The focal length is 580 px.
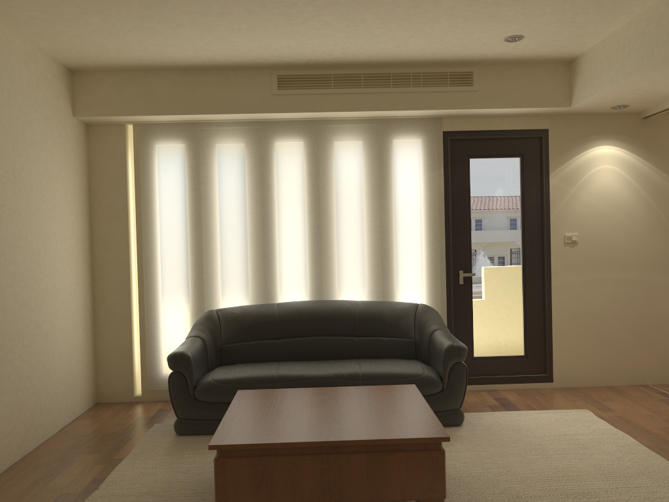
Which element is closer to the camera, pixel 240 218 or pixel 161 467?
pixel 161 467

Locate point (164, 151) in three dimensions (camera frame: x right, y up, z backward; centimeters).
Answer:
(-157, 92, -538)

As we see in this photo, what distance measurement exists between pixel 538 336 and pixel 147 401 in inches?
148

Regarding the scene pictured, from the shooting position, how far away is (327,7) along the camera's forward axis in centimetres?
382

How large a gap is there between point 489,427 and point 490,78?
299 cm

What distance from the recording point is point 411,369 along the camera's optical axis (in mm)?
4515

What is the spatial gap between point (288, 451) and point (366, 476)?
41 cm

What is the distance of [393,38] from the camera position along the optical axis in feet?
14.6

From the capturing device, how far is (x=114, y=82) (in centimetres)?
508

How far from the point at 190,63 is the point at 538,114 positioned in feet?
10.5

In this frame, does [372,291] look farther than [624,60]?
Yes

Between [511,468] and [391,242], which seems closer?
[511,468]

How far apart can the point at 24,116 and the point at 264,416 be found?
283 centimetres

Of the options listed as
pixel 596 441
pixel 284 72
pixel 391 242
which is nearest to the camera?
pixel 596 441

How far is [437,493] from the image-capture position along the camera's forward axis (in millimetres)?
2885

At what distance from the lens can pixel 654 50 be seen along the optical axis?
3900 millimetres

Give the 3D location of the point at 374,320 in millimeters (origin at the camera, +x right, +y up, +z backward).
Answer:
(350, -606, -5050)

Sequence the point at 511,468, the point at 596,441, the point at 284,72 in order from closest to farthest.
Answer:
the point at 511,468, the point at 596,441, the point at 284,72

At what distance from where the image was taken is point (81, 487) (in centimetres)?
354

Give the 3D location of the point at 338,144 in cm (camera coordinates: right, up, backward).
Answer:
(4, 100, -542)

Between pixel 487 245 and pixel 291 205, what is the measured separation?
1.92 metres

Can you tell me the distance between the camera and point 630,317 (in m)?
5.55

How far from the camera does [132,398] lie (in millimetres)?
5435
